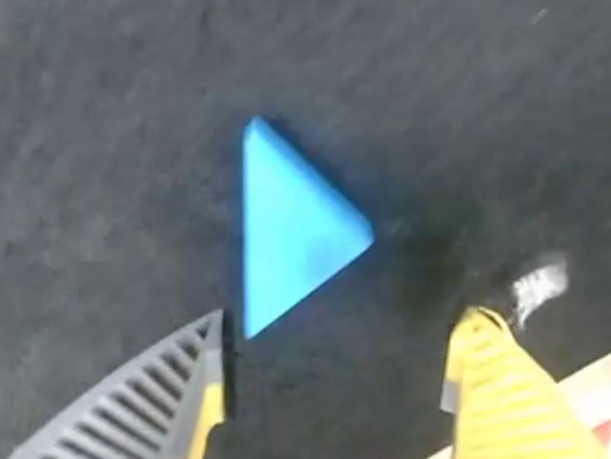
Input: Tell me the distance between the camera and the point at x=207, y=81. Use cm.
Output: 13.1 cm.
Input: Tell me the distance between the camera and the point at x=593, y=50. Use cm.
Output: 12.8 cm.
Input: Tell me the distance between the camera and the point at x=256, y=435. Use cm.
Output: 18.6 cm.
Input: Tell me the distance between the camera and the point at x=400, y=61. Use cm.
Output: 12.9 cm.
Input: Tell me the distance between the camera and the point at x=478, y=267. Use cm.
Output: 15.5 cm.
Input: Tell me the distance between the camera and the point at x=510, y=352. Use cm.
Output: 11.6 cm.
Input: What's the as-the-crow-flies distance from the point at x=510, y=352 to the point at x=519, y=79, in cm?
Output: 5.1 cm.
